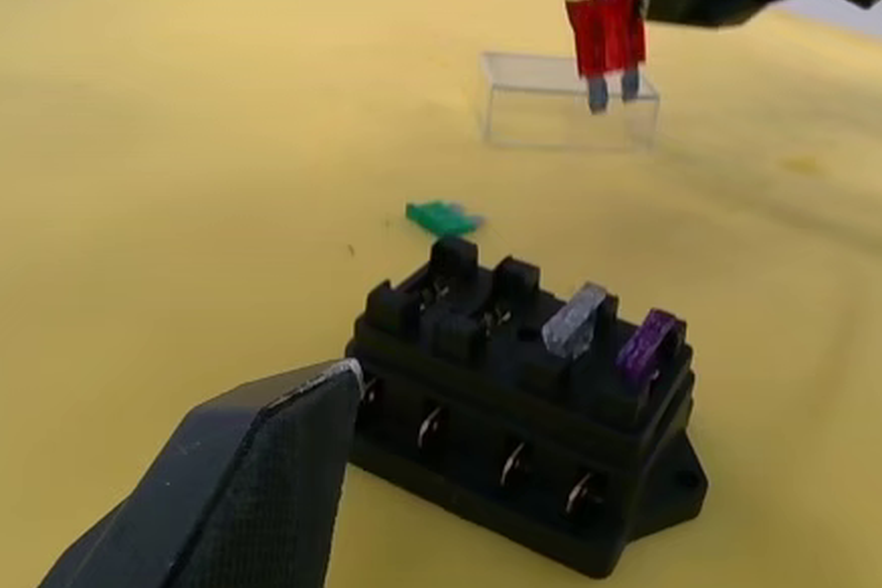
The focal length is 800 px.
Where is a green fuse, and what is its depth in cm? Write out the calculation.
Position in the image: (443, 215)
Endpoints: (410, 220), (483, 220)
Apparent size = 483 - 410 = 73 px
Real size ≈ 2.2 cm
Distance = focal length · real size / apparent size = 800 · 2.2 / 73 = 24.1 cm
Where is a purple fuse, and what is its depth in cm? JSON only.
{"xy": [646, 346], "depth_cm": 14.6}
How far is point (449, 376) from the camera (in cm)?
15.3
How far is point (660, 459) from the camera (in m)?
0.159
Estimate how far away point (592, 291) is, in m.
0.159
